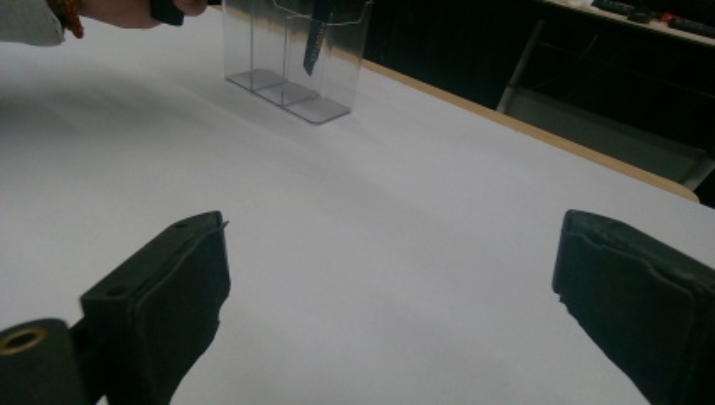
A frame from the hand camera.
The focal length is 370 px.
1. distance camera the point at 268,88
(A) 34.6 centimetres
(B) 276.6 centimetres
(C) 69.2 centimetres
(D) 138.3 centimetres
A
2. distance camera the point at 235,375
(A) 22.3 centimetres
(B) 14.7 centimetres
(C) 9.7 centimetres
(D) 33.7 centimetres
B
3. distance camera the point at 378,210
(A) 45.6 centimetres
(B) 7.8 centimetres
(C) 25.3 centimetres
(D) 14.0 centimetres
C
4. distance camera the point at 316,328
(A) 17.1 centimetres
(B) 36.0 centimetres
A
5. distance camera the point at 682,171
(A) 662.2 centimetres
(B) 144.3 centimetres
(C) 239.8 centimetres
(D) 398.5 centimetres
B
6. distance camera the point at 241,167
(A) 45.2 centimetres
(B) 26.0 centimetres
B
